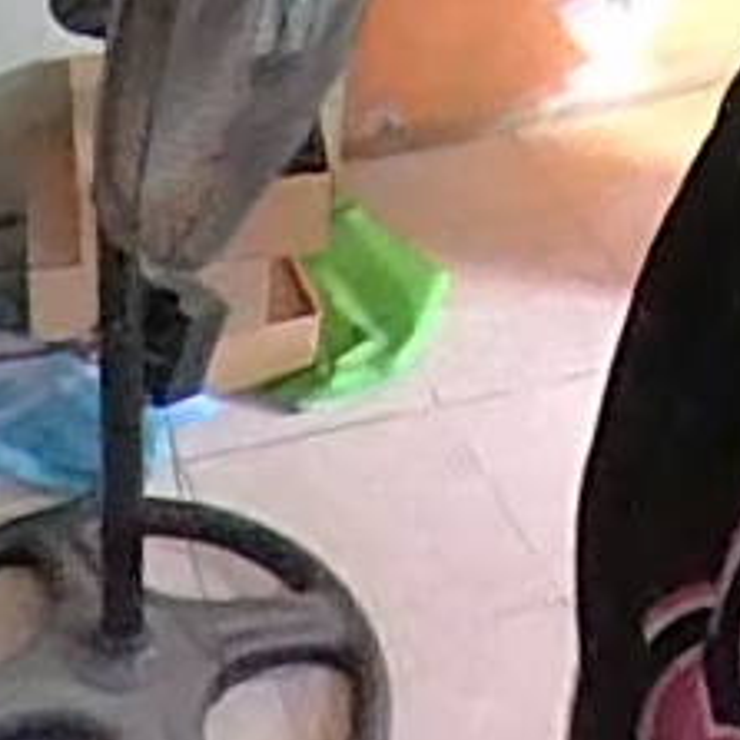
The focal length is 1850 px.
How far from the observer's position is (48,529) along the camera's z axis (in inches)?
72.91

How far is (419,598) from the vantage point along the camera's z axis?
1.854m

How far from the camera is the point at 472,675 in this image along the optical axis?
1785mm

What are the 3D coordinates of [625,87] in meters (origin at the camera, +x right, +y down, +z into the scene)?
(0.334, -0.369, 2.419)

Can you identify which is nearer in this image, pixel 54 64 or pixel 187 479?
pixel 187 479

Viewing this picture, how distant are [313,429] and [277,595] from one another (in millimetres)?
239

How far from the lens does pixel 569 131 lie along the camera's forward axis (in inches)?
95.55

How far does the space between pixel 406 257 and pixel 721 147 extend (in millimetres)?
1830

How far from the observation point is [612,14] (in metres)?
2.346

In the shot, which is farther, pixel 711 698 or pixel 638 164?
pixel 638 164

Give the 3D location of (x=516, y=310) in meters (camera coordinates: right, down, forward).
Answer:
(0.169, -0.070, 2.161)

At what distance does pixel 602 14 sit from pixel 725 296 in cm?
206.8

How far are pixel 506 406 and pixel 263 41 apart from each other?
2.915ft

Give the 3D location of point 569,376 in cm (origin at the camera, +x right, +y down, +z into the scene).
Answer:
(22.4, 0.7, 210.9)

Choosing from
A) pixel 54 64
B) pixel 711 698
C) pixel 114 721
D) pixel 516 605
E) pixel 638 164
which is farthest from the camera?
pixel 638 164

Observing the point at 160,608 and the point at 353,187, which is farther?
the point at 353,187

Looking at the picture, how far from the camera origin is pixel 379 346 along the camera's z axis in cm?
205.5

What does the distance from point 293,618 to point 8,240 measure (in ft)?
2.283

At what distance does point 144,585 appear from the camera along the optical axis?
1.736 m

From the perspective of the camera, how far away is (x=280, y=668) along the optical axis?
1739 mm

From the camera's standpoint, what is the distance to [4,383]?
1904 mm

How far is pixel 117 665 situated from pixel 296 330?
1.530 ft

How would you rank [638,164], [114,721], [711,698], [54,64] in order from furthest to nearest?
[638,164], [54,64], [114,721], [711,698]
